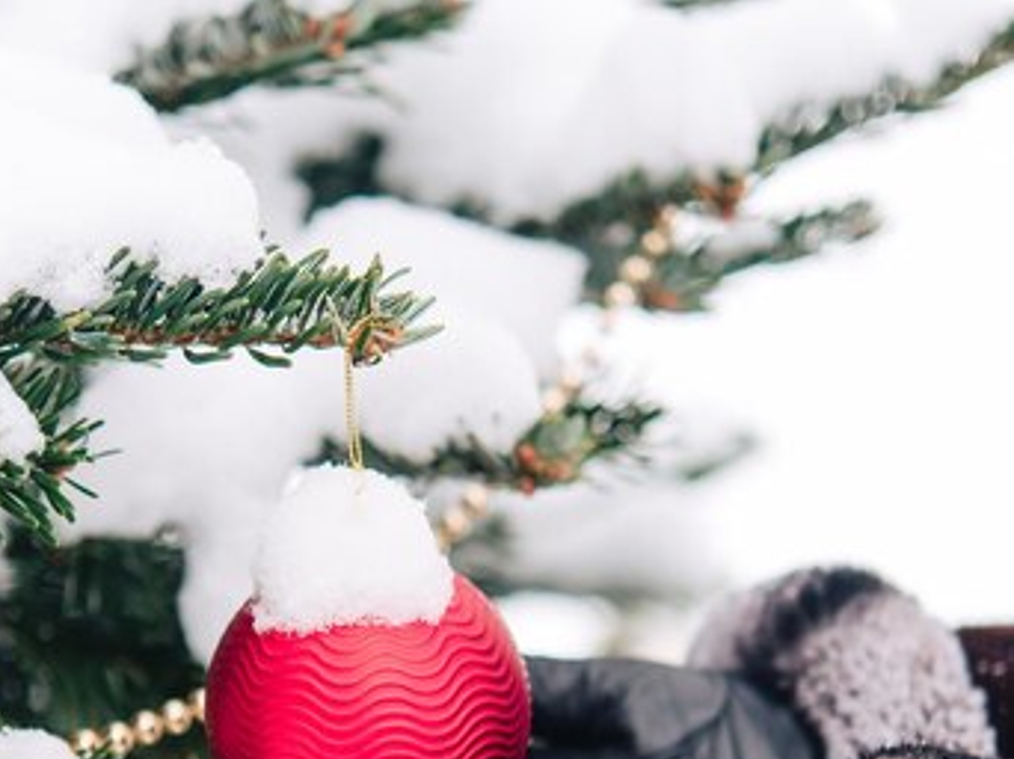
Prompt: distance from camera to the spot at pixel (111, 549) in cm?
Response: 75

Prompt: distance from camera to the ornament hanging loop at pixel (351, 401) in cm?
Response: 65

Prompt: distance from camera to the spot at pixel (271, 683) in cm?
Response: 65

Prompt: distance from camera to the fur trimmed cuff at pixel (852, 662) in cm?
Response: 81

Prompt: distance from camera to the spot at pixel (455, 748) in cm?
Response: 66

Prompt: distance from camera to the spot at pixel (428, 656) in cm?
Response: 65

